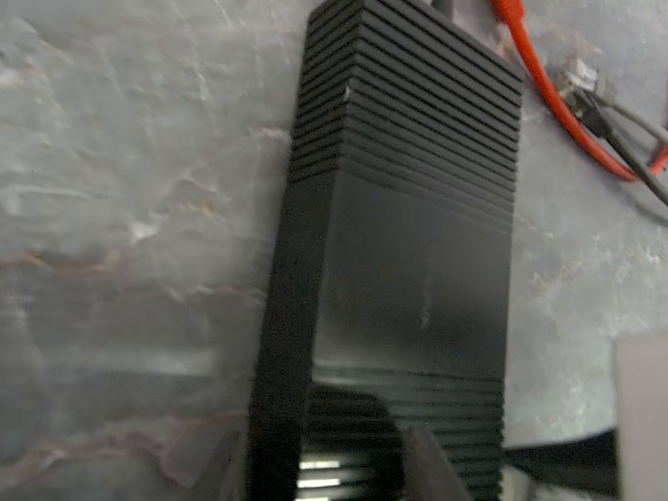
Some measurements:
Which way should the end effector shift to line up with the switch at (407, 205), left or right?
Right.
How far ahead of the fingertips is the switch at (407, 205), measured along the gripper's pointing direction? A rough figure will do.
0.04 m.
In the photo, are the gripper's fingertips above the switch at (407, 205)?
No.
